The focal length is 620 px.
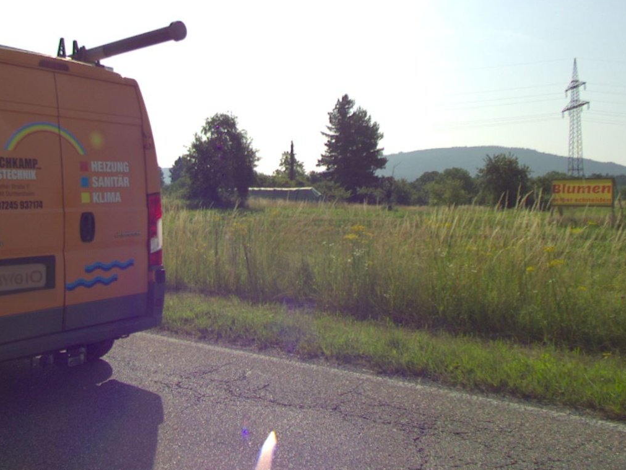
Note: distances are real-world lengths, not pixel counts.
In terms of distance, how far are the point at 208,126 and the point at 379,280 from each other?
4.31 m

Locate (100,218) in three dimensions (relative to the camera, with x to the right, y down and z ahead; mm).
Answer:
(-1178, -83, 3299)

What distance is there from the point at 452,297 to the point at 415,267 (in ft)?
1.72

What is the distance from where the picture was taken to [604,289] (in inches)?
273

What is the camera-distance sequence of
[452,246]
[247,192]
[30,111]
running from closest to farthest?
[30,111]
[247,192]
[452,246]

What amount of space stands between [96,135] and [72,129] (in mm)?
176

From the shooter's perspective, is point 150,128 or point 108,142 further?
point 150,128

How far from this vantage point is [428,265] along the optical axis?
7254 millimetres

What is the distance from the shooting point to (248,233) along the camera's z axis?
14.6 feet

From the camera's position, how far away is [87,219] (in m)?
3.21

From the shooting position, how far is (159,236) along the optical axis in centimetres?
367

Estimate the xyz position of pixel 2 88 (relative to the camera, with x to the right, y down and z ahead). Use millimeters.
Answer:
(-1633, -746, 3022)

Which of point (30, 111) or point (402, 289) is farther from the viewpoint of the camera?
point (402, 289)

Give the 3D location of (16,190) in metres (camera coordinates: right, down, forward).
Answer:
(-1.47, -0.21, 2.89)

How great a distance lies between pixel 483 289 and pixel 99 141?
15.9ft

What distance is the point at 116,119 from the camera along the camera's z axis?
11.3 ft

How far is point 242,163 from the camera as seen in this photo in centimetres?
444

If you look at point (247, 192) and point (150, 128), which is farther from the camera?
point (247, 192)

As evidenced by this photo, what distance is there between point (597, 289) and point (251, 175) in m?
3.71

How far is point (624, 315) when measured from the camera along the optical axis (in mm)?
6212

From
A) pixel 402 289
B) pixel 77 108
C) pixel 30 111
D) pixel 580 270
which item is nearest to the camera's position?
pixel 30 111

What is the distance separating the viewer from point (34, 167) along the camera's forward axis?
2.92 m

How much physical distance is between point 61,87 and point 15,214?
2.30 ft
